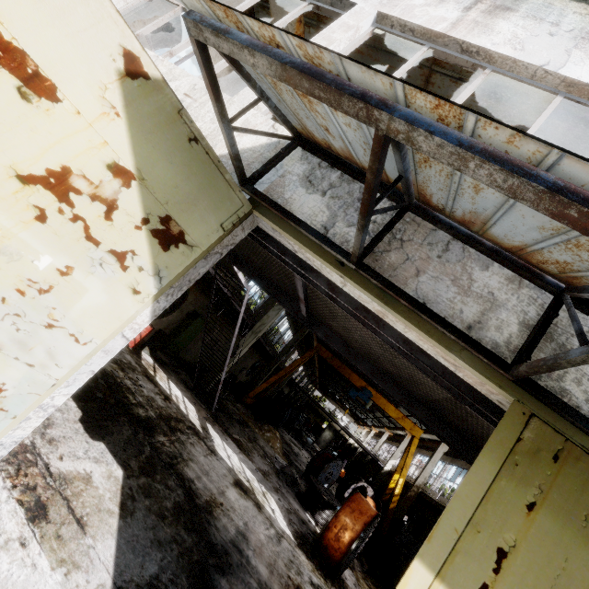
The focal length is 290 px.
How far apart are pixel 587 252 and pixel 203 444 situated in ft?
31.3

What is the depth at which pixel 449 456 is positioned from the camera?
987 inches

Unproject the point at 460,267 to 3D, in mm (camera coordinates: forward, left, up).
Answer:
(2625, -1481, 242)

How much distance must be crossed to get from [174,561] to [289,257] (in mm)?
4639

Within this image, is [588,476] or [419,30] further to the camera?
[419,30]

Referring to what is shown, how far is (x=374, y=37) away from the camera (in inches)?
258

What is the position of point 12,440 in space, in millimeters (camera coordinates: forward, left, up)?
(2543, 2436, -1260)

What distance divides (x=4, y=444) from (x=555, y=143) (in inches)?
365

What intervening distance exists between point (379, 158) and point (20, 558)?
458 centimetres

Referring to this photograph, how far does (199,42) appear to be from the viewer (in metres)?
1.93

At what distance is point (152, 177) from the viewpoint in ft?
8.07

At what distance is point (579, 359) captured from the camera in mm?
1592

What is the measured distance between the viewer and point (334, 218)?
294cm

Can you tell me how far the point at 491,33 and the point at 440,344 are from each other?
4.41 m

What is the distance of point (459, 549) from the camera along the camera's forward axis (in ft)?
6.08

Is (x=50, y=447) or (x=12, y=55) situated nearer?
(x=12, y=55)

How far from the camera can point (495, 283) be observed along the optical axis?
8.33 ft

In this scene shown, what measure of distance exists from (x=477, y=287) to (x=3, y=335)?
3778 mm

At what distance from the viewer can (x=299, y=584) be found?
6441 millimetres

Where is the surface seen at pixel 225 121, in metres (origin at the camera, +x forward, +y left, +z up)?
(2.44, 0.57, 1.43)

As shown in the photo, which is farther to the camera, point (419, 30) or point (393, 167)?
point (419, 30)

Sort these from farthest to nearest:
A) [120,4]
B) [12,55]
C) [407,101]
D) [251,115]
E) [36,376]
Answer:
1. [120,4]
2. [251,115]
3. [36,376]
4. [12,55]
5. [407,101]

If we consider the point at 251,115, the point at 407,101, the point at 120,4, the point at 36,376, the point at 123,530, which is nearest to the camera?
the point at 407,101
